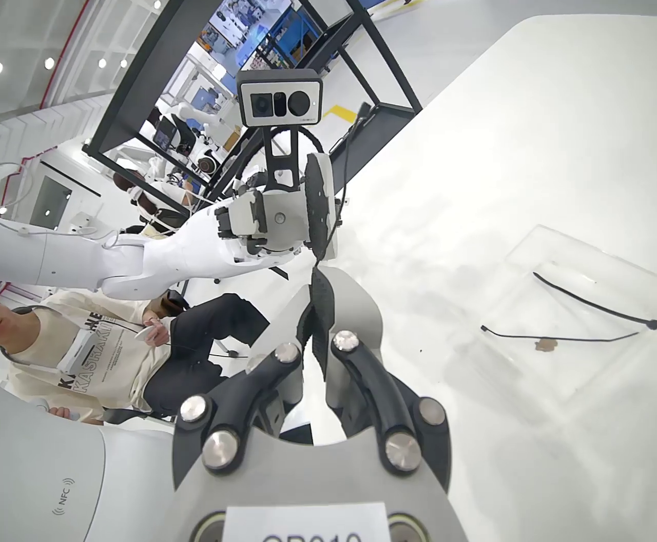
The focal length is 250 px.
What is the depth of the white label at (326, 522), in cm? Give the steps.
Actual size ≈ 3.2 cm
Edge pixels: (226, 522), (387, 522)
Size in the image = 387 - 226 = 161 px
Depth = focal length × actual size / size in the image = 250 × 3.2 / 161 = 5.0 cm
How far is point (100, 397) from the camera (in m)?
0.685
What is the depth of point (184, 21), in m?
0.566
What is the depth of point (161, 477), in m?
0.313
